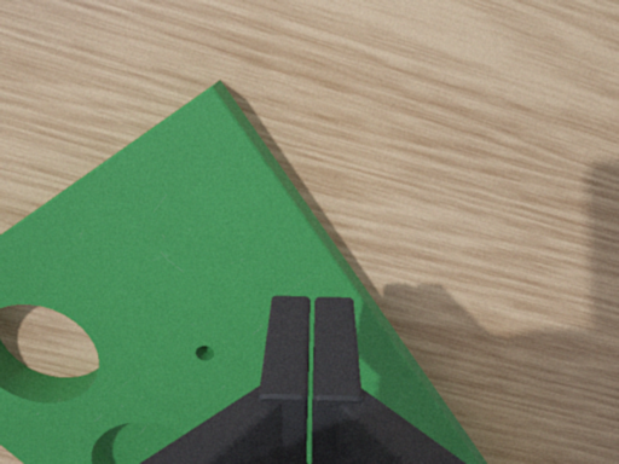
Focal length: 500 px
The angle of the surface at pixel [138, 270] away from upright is 90 deg.
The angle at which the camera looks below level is 66 deg.
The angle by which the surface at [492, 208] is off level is 0 deg.
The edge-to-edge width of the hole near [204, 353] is 0.6 cm.
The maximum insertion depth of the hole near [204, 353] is 0.5 cm.
